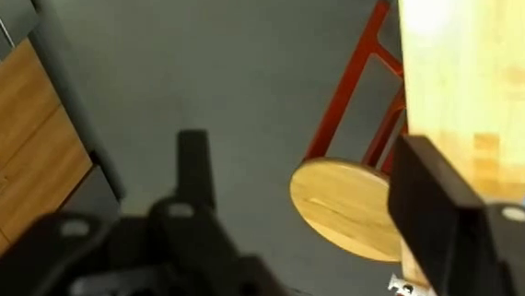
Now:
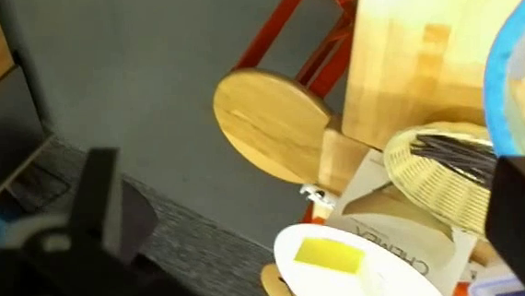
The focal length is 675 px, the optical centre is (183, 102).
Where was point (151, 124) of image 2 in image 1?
[231, 204]
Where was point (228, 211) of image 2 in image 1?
[322, 280]
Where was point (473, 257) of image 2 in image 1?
out of view
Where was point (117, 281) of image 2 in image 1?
on the gripper
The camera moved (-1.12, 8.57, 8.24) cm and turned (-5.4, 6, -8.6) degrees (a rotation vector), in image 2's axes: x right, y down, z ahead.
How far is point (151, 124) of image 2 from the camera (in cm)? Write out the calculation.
Match in image 1: (231, 204)
Lens distortion: small
With the camera's turn undone = (231, 204) rotated by (5.4, -6, 8.6) degrees = (149, 140)
Disparity in y = 140 - 124 = 16 px
Pixels from centre = 140 - 102 = 38 px
Depth = (focal length · move down - pixels from centre · move ahead) / disparity = (675 · 8.57 - 38 · 8.24) / 16 = (5784.75 - 313.12) / 16 = 5471.63 / 16 = 342.0 cm
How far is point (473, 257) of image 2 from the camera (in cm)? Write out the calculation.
Match in image 1: out of view, so can't triangulate
Depth ≈ 86.5 cm
